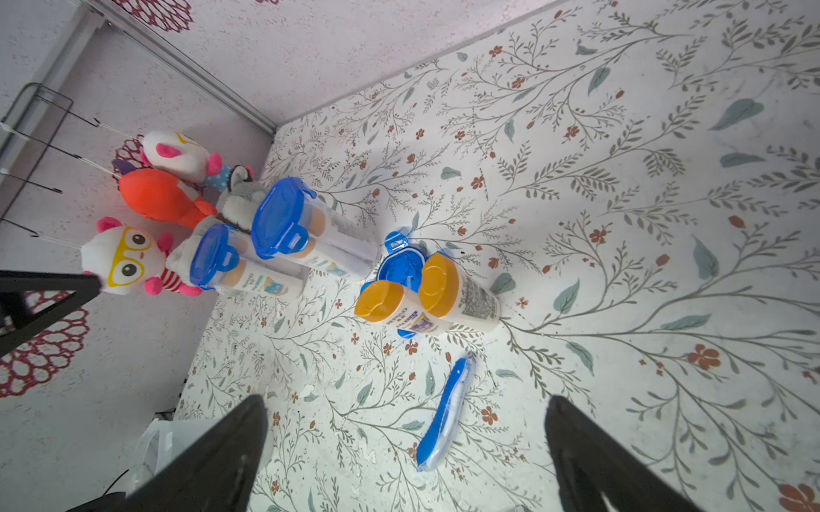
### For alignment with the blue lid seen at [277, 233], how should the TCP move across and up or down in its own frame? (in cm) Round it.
left 14 cm / down 3 cm

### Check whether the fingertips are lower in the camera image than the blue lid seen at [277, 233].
yes

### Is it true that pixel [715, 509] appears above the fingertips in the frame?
no

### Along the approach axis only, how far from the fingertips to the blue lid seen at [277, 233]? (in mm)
about 215 mm

